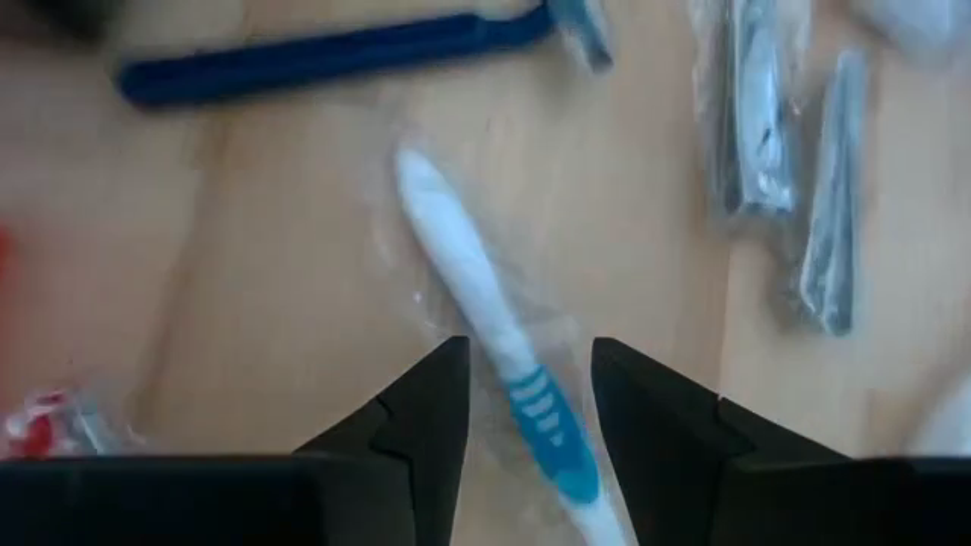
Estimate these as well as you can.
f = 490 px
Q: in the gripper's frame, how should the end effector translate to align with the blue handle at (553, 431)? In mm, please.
right by 4mm; down by 15mm

